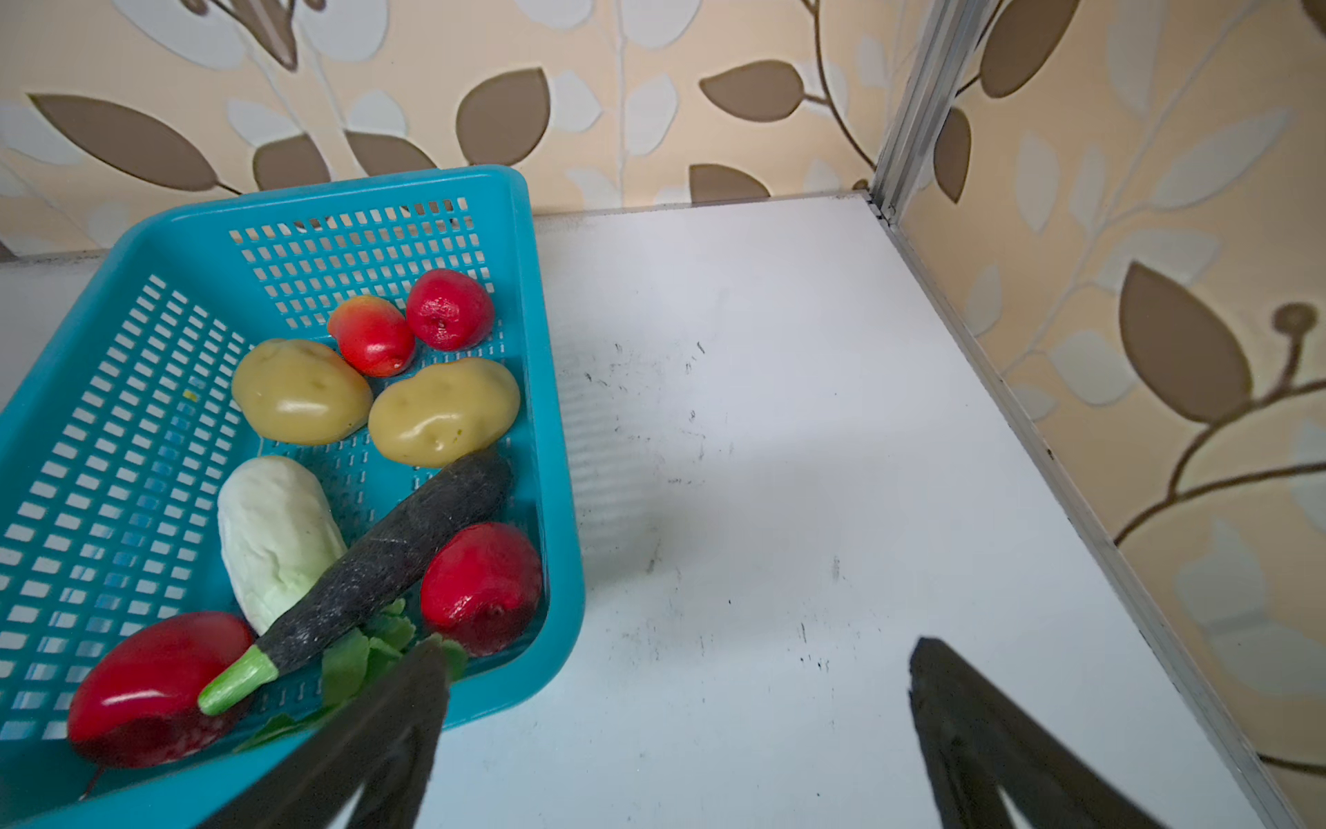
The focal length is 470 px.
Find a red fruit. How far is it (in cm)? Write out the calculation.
Location: (451, 308)
Edge pixels: (438, 349), (463, 273)
Apparent size = √((463 - 438)² + (349 - 273)²) = 80 px
Physical size ≈ 5.8 cm
Depth = focal length × physical size / apparent size = 470 × 5.8 / 80 = 34.1 cm
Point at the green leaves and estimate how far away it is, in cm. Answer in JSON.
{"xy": [367, 653], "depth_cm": 21.8}
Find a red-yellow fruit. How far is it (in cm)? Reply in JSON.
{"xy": [371, 334], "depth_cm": 34.5}
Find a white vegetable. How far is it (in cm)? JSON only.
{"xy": [276, 534], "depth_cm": 25.1}
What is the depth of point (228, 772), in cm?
15.1
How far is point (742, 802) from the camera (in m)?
0.231
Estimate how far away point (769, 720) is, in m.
0.250
